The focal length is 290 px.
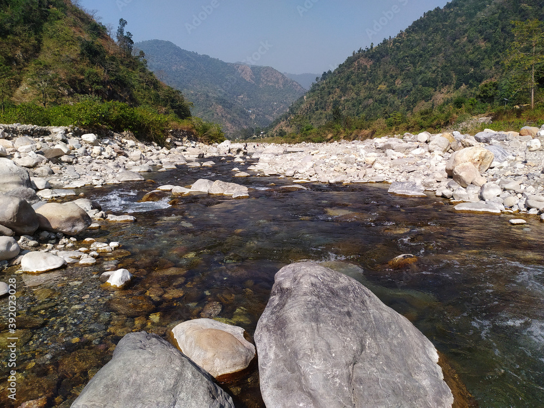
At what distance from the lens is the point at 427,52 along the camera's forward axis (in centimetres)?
7294

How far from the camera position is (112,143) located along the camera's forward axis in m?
18.0

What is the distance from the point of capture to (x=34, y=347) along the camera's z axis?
2781mm

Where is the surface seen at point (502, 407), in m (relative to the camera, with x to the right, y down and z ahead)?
(1.78, 1.57, 2.28)

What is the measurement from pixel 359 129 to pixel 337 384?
130 feet

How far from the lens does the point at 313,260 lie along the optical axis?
4875mm

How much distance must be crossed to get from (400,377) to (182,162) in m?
18.6

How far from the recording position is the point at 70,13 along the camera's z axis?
3775 centimetres

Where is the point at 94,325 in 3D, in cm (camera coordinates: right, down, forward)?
(-189, 130, 314)

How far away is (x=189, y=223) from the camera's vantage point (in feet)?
22.4

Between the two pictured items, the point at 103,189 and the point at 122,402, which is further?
the point at 103,189

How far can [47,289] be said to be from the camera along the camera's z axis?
3766 mm

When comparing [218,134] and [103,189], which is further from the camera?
[218,134]

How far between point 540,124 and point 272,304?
65.6ft

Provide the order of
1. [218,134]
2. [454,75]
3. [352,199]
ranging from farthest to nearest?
[454,75]
[218,134]
[352,199]

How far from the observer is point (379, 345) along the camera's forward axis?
7.82 ft

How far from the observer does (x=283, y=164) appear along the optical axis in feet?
55.2

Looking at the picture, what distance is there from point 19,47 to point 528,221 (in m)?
37.6

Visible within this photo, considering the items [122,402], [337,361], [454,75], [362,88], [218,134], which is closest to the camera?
[122,402]

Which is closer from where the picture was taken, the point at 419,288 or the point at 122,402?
the point at 122,402

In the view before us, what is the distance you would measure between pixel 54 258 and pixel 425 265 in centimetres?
565

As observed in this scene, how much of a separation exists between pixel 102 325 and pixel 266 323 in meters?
1.85

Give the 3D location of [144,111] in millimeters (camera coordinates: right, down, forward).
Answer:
(-10662, -7740, 24719)
